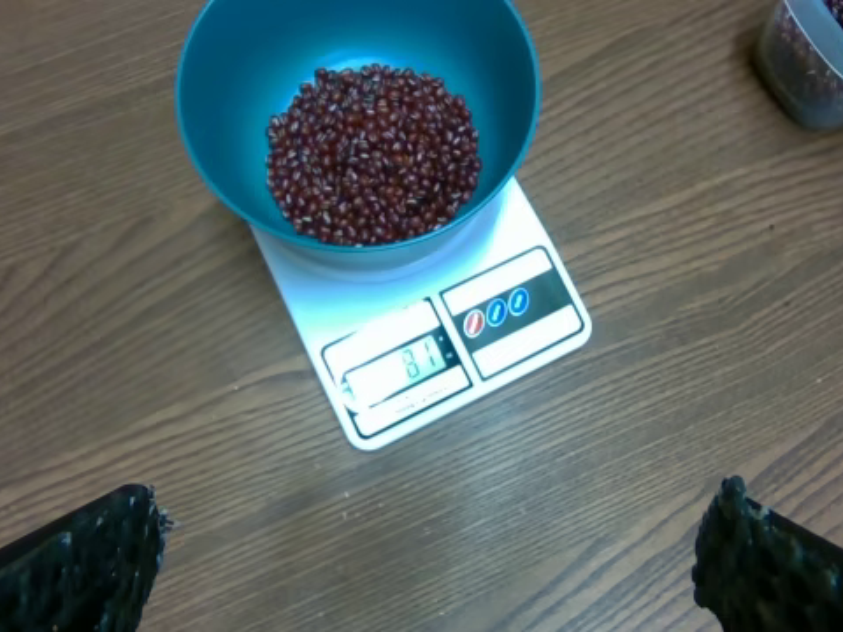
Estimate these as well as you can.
How much space is there between your fingertips and the white kitchen scale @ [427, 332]?
Answer: 8.8 in.
What offset, measured in the gripper's frame, separates the fingertips from the sky-blue bowl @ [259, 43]?
Answer: 3.7 in to the left, 2.8 in up, 10.3 in forward.
How much distance separates the camera from the container @ [833, 86]?
Answer: 12.9 in.
So is the container @ [833, 86] left of the fingers, or right of them?
Answer: Right.
